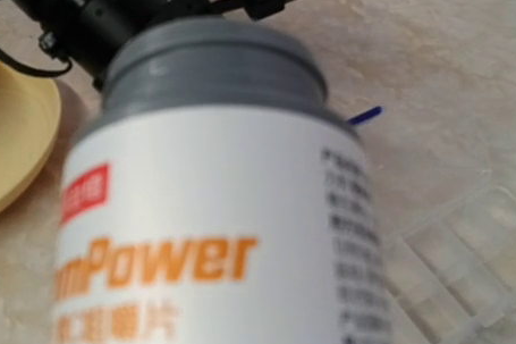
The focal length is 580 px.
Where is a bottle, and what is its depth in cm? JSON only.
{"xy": [217, 244], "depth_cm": 6.7}
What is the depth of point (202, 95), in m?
0.079
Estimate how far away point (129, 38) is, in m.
0.269
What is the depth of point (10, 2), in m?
0.612
